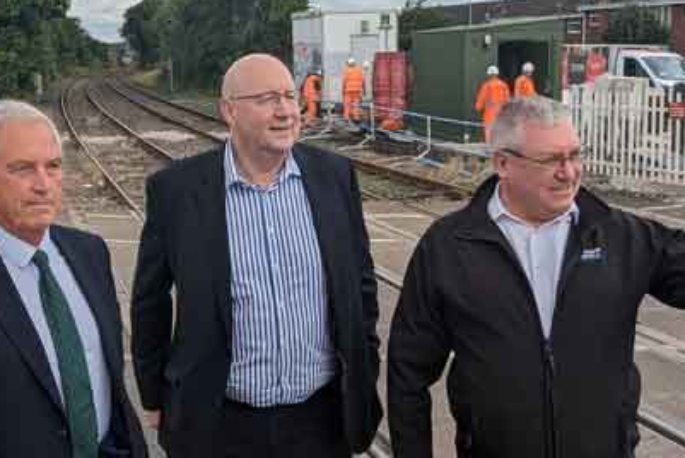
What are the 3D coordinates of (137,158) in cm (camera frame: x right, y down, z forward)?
(-440, -152, 2109)

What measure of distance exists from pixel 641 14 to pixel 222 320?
44804 mm

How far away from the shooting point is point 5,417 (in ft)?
7.69

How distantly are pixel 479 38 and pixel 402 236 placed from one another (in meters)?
10.4

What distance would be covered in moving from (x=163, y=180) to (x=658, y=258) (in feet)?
4.84

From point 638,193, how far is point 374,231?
462 cm

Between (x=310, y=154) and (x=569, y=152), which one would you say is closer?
(x=569, y=152)

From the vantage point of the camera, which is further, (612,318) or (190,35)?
(190,35)

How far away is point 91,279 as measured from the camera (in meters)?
2.68

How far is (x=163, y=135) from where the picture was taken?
26.4 m

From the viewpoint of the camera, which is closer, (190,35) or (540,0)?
(190,35)

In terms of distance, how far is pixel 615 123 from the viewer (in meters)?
14.8

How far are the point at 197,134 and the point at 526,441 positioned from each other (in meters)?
24.1

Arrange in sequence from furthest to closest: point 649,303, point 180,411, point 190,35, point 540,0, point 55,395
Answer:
point 540,0 > point 190,35 > point 649,303 > point 180,411 > point 55,395

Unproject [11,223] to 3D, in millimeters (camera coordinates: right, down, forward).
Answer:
(-833, -15, 2457)

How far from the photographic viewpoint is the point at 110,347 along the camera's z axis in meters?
2.64

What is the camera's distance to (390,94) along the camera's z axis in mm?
23276

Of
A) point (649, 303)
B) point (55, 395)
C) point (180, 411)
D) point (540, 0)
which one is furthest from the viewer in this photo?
point (540, 0)

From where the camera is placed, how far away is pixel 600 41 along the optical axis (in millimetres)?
48131

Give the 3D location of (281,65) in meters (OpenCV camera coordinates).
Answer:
(-0.19, -0.50, 3.05)

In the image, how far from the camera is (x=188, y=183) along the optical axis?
302 centimetres

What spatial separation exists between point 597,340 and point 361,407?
0.78 m

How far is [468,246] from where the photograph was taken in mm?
2642
